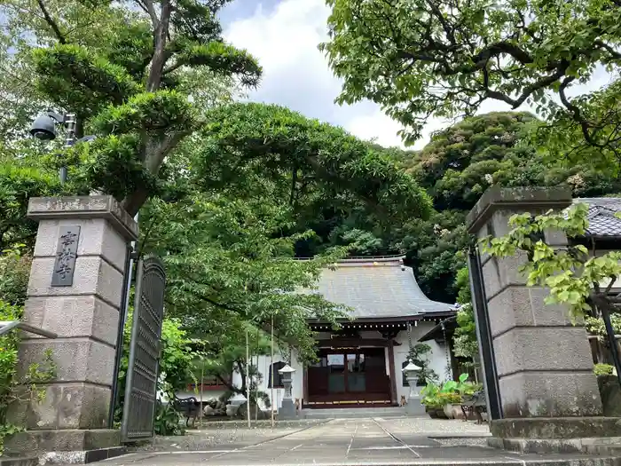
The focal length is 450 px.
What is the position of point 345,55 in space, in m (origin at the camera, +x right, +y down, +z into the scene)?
(0.37, -1.88, 4.77)

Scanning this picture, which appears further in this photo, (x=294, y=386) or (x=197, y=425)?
(x=294, y=386)

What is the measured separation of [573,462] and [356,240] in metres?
25.0

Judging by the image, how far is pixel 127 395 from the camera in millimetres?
3990

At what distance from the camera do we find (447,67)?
4586mm

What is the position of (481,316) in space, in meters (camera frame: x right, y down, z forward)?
(1.68, 0.82, 4.42)

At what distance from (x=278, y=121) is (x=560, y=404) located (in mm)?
3806

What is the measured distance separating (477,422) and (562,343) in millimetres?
7032

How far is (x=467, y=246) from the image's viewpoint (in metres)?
4.77

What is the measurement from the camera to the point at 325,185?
538 centimetres

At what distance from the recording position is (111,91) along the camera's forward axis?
568cm

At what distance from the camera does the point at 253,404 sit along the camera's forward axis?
1530 centimetres

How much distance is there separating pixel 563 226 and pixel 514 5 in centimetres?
327

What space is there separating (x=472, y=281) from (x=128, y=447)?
370cm

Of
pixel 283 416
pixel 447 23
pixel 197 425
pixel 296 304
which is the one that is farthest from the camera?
pixel 283 416

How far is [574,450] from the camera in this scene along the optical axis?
3.31 metres

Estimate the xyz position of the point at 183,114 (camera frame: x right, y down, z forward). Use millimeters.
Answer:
(-1414, -1310, 5000)

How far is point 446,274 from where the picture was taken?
88.1ft

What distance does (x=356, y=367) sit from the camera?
18.1m

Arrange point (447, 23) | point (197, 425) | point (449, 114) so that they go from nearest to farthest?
point (447, 23) → point (449, 114) → point (197, 425)

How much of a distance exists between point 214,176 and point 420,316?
12.3 metres

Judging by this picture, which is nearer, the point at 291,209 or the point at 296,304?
the point at 291,209

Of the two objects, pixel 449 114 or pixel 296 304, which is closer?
pixel 449 114
